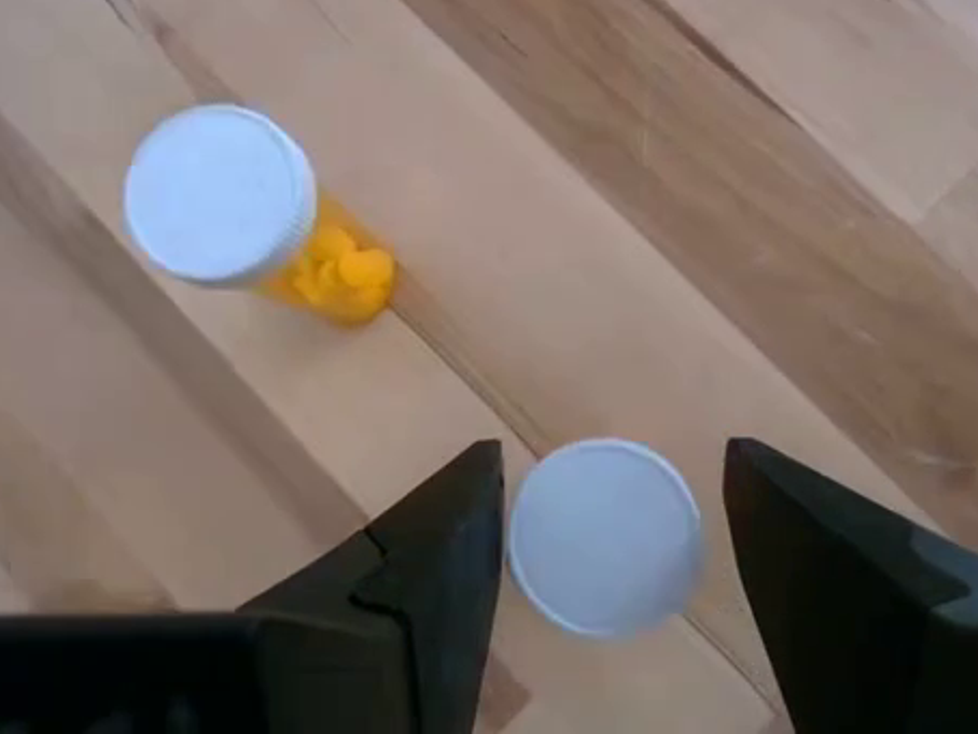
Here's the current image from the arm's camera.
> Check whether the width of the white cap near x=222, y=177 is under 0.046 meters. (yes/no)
Yes
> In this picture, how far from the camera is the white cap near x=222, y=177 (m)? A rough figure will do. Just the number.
0.10
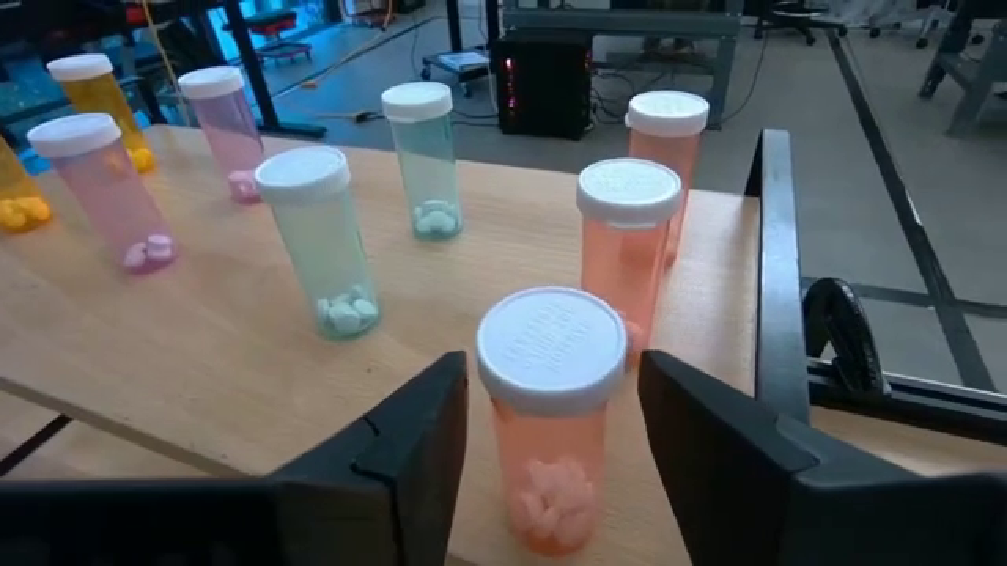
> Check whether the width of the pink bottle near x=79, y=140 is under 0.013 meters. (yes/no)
No
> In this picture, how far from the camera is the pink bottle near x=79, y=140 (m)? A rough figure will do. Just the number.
0.18
